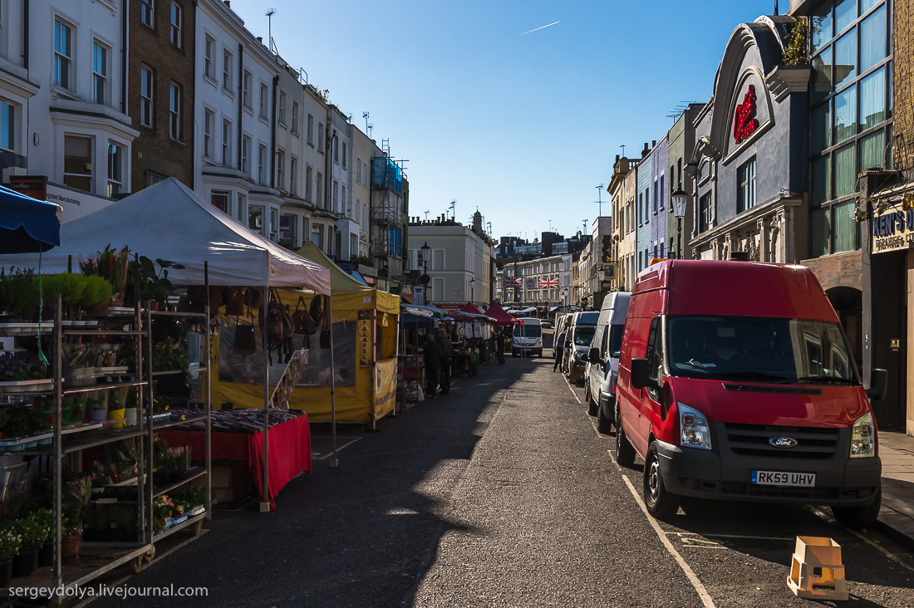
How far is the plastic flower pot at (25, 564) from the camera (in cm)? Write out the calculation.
Opposite edges: (26, 549), (26, 576)
Actual span ~ 18.1 cm
Apparent span = 576 - 549 = 27 px
Focal length ~ 770 px
Depth = focal length * actual span / apparent span = 770 * 18.1 / 27 = 516.2 cm
